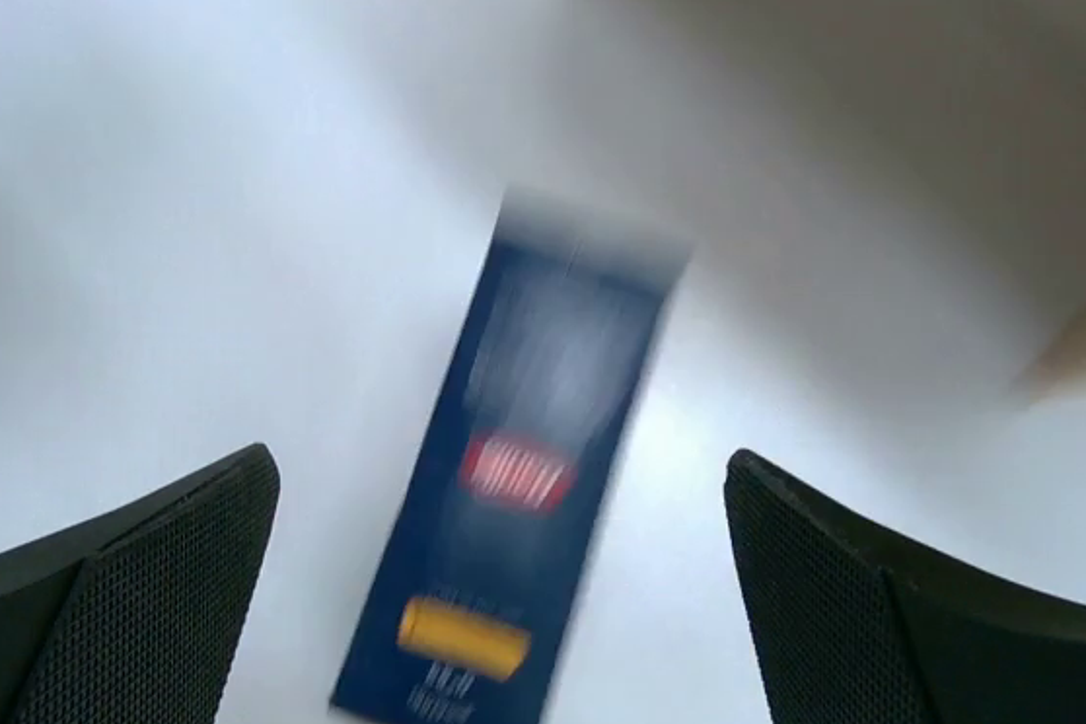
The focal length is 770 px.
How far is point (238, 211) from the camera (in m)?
0.411
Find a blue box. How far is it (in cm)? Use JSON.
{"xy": [456, 647], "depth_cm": 24.5}
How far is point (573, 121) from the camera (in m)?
0.425
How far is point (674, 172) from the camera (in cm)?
42.3
